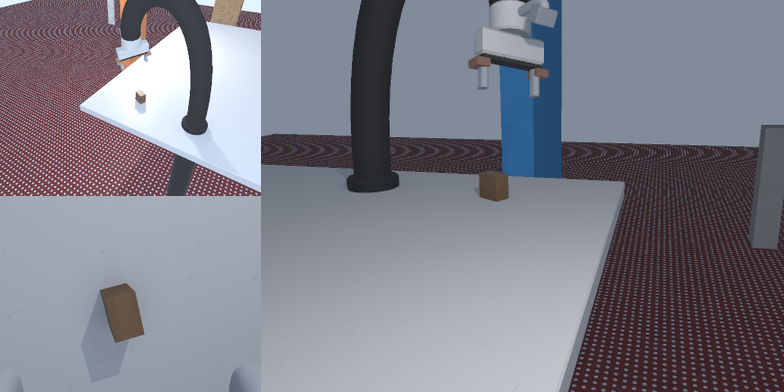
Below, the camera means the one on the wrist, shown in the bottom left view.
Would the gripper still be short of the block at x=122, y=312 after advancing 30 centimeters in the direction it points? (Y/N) N.
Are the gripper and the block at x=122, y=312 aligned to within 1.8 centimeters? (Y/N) N.
